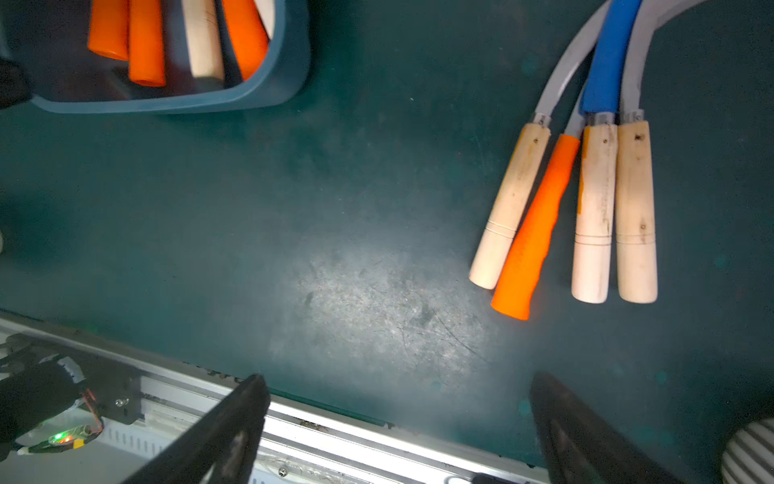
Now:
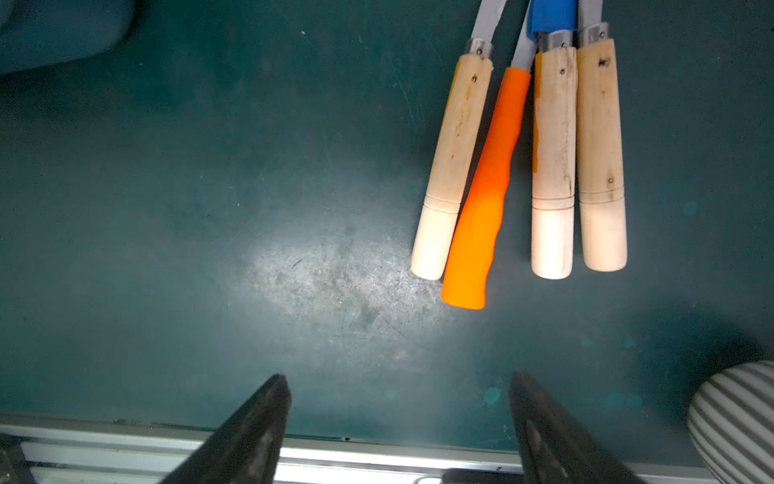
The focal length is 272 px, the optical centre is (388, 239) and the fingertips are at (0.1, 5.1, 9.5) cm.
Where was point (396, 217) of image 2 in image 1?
[461, 236]
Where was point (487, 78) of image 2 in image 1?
[546, 141]
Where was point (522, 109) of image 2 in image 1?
[571, 165]
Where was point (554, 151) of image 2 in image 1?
[595, 199]
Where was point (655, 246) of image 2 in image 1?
[687, 290]
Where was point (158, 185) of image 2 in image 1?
[290, 192]
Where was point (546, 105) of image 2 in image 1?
[591, 165]
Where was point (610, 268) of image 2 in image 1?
[641, 300]
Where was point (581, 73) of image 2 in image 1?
[621, 143]
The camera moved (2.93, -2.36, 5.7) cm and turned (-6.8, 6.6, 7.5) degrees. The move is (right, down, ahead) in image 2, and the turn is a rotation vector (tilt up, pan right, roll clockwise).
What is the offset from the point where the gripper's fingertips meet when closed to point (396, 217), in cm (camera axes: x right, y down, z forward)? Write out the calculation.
Match in image 1: (461, 236)
Lens distortion: small
With the camera's turn undone = (461, 236) rotated by (6.8, -6.6, -7.5) degrees = (426, 197)
Disparity in x = 426 - 396 = 30 px
Pixels from centre = 426 - 388 = 38 px
Depth = (focal length * move right - pixels from centre * move ahead) / disparity = (272 * 2.93 - 38 * 5.7) / 30 = (796.96 - 216.6) / 30 = 580.36 / 30 = 19.3 cm
Right of the camera ≈ 0.6 cm
Down from the camera ≈ -1.4 cm
From the fingertips = (right, down, depth) - fingertips = (0.6, -1.4, 19.3) - (0.1, 5.1, 9.5) = (0.5, -6.5, 9.8) cm
If I closed now, would that point be between the fingertips? no
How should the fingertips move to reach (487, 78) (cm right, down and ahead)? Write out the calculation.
Match in image 1: (546, 141)
Lens distortion: small
With the camera's turn undone = (546, 141) rotated by (6.8, -6.6, -7.5) degrees = (498, 91)
Disparity in y = 91 - 78 = 13 px
Pixels from centre = 91 - 239 = -148 px
Depth = (focal length * move down - pixels from centre * move ahead) / disparity = (272 * (-2.36) - (-148) * 5.7) / 13 = (-641.92 - (-843.6)) / 13 = 201.68 / 13 = 15.5 cm
Right of the camera ≈ 5.7 cm
Down from the camera ≈ -8.6 cm
From the fingertips = (right, down, depth) - fingertips = (5.7, -8.6, 15.5) - (0.1, 5.1, 9.5) = (5.6, -13.7, 6.0) cm
If I closed now, would that point be between the fingertips? no
